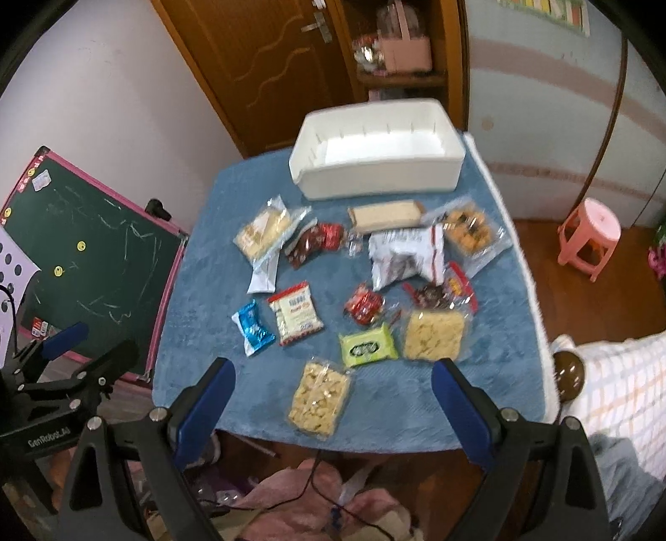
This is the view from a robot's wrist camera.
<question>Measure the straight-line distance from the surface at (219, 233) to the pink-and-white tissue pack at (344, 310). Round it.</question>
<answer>This image doesn't seem to have a pink-and-white tissue pack in it.</answer>
